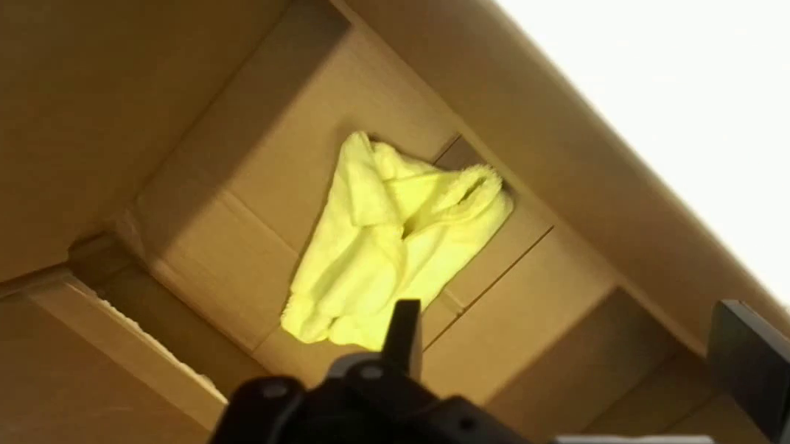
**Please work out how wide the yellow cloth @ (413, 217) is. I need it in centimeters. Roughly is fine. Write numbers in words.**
Twelve centimetres.

